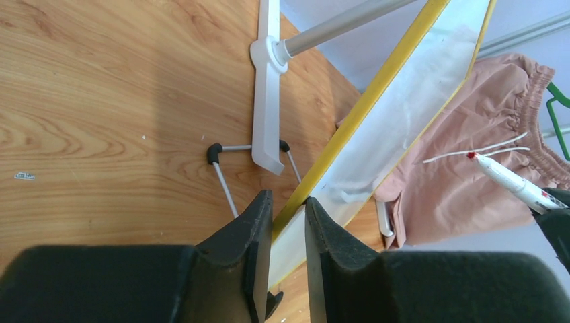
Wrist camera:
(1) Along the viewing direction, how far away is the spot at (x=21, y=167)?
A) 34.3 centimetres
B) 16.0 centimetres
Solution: B
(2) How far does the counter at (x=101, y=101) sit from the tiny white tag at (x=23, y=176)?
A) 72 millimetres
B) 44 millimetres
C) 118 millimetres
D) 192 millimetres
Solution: A
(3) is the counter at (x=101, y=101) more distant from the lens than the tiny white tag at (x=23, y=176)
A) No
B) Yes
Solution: B
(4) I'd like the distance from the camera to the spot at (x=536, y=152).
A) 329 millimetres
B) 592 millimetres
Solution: B
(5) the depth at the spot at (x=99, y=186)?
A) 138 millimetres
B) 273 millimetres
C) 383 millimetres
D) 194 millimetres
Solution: D
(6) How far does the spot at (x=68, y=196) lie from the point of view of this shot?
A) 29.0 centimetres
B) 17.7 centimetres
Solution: B
